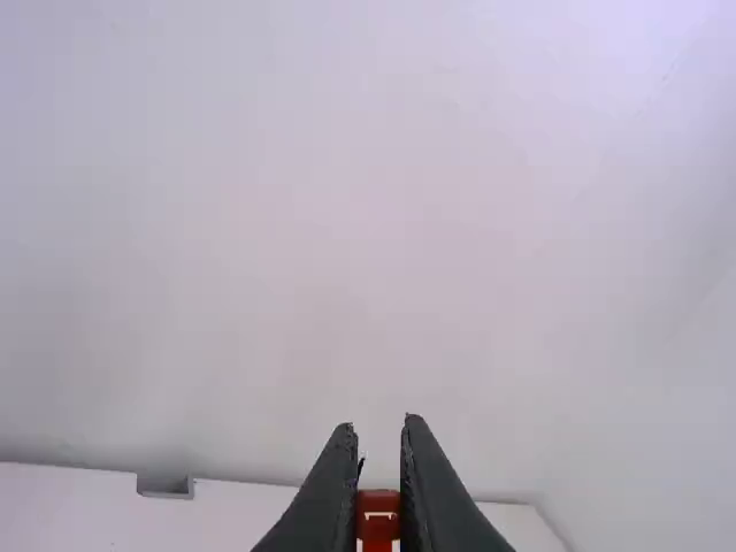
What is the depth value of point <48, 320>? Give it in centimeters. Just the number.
41.7

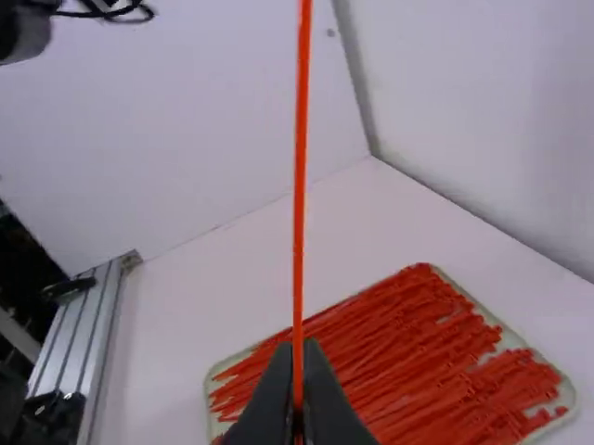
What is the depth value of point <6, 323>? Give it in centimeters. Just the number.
105.2

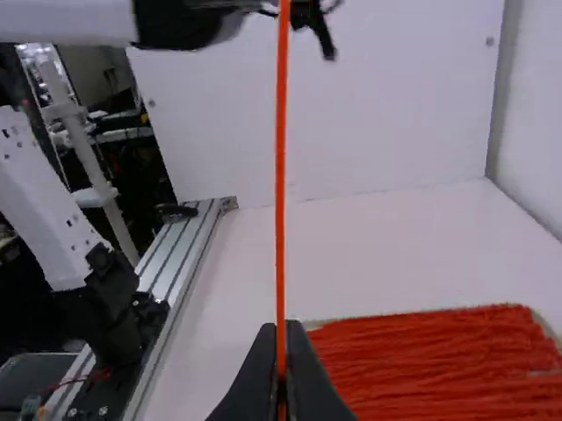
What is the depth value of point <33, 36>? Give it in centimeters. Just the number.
25.5

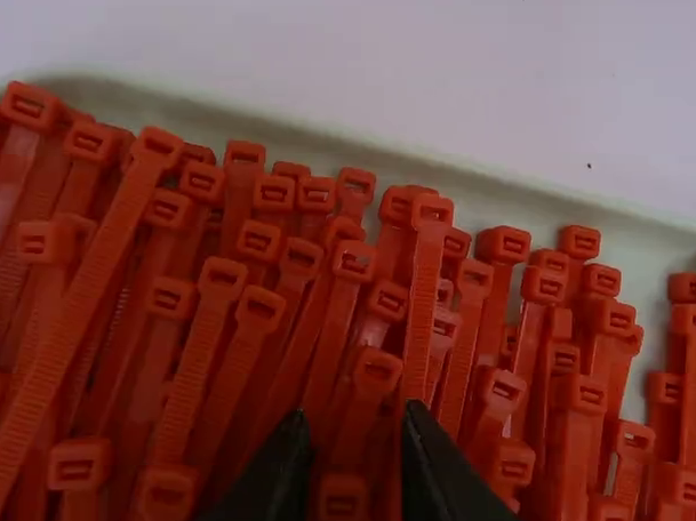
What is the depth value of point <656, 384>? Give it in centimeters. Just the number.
11.2

